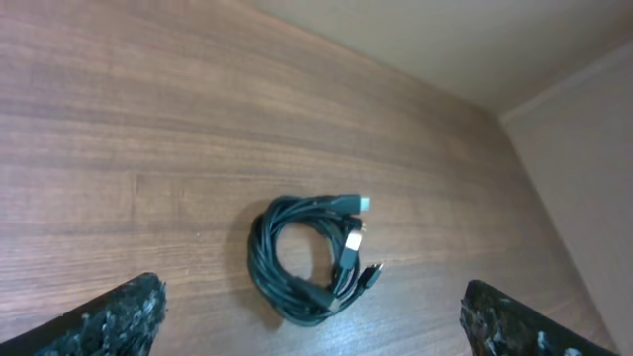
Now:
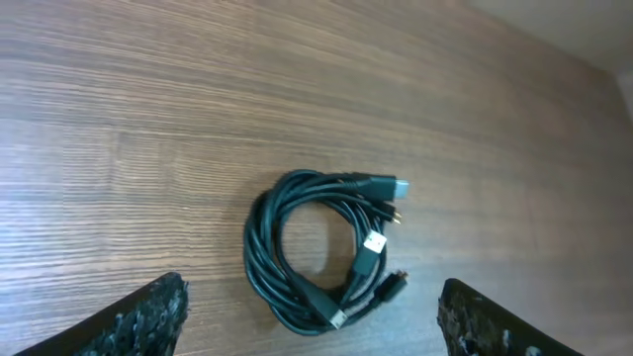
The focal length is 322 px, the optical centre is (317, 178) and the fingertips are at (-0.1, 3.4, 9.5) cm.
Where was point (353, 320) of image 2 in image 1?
[345, 306]
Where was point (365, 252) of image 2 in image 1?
[347, 251]
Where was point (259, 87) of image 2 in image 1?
[242, 134]
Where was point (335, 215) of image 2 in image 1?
[314, 232]
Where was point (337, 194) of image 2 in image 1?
[316, 213]
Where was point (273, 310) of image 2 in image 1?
[278, 309]
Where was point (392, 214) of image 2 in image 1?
[360, 224]
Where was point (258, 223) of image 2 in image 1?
[259, 238]
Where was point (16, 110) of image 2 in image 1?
[51, 160]
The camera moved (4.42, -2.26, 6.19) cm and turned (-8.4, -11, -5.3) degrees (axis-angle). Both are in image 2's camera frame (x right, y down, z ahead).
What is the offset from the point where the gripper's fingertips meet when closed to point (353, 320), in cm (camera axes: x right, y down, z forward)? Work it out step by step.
Match in image 1: (345, 306)
Lens distortion: small
Without the rotation = (345, 306) rotated by (8.4, 11, 5.3) degrees = (396, 262)
Shift in y = 262 - 320 = -58 px
Pixels from centre = 262 - 178 = 84 px
Depth = (focal length * move down - pixels from centre * move ahead) / shift = (322 * (-2.26) - 84 * 6.19) / (-58) = (-727.72 - 519.96) / (-58) = -1247.68 / (-58) = 21.5 cm
Right of the camera = (x - centre x) * depth / focal length = (353 - 317) * 21.5 / 322 = 2.4 cm
Down from the camera = (y - centre y) * depth / focal length = (320 - 178) * 21.5 / 322 = 9.5 cm
Offset = (right, down, depth) - fingertips = (2.4, 9.5, 21.5) - (-0.1, 3.4, 9.5) = (2.5, 6.1, 12.0) cm
Would the fingertips close on that exact spot? no
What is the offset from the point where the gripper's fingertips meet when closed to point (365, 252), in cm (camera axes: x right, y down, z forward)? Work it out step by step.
Match in image 1: (347, 251)
Lens distortion: small
Without the rotation = (347, 251) rotated by (8.4, 11, 5.3) degrees = (405, 210)
Shift in y = 210 - 252 = -42 px
Pixels from centre = 210 - 178 = 32 px
Depth = (focal length * move down - pixels from centre * move ahead) / shift = (322 * (-2.26) - 32 * 6.19) / (-42) = (-727.72 - 198.08) / (-42) = -925.8 / (-42) = 22.0 cm
Right of the camera = (x - centre x) * depth / focal length = (365 - 317) * 22.0 / 322 = 3.3 cm
Down from the camera = (y - centre y) * depth / focal length = (252 - 178) * 22.0 / 322 = 5.1 cm
Offset = (right, down, depth) - fingertips = (3.3, 5.1, 22.0) - (-0.1, 3.4, 9.5) = (3.4, 1.7, 12.5) cm
Would the fingertips close on that exact spot? no
